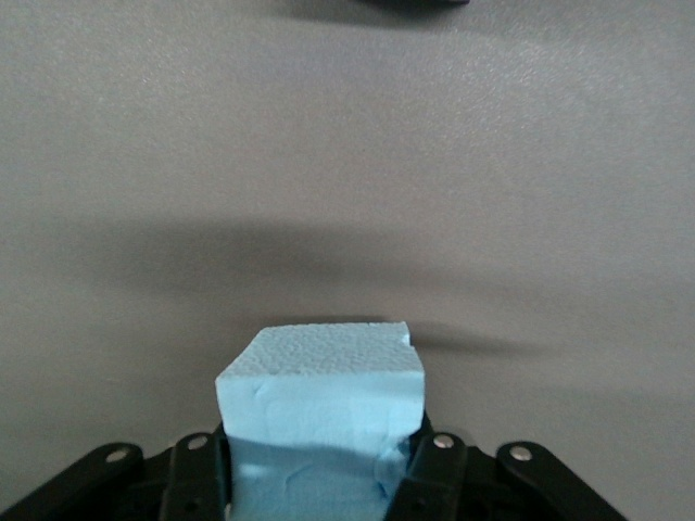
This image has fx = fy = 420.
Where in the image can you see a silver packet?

silver packet not visible

Tell me how far into the scene pixel (203, 382) sits, measured from the camera. No need to be exact. Spell it out.

twenty centimetres

Give the pixel coordinates of the blue block.

(321, 407)

